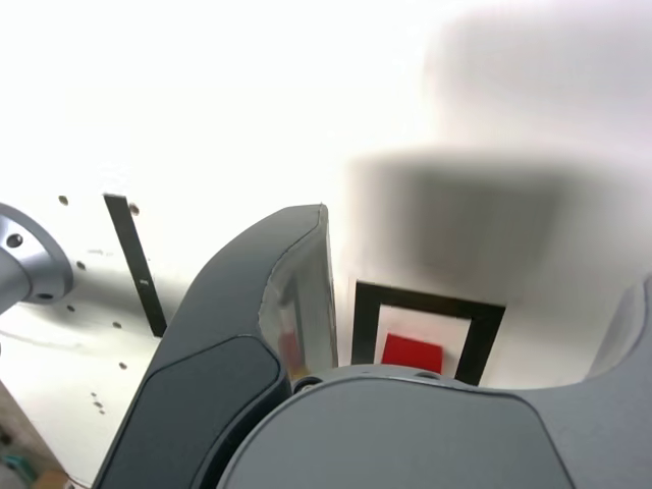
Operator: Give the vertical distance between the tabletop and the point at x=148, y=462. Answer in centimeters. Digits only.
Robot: 18.8
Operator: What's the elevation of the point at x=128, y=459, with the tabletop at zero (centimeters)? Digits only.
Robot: 18.8
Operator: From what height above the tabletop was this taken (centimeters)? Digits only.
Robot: 21.1
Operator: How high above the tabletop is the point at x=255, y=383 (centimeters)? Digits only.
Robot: 17.3
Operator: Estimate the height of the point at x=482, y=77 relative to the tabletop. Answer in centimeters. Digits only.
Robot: 0.0
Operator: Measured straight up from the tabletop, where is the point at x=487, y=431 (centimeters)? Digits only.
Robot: 17.6
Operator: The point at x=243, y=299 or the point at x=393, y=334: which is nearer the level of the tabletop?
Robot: point at x=393, y=334
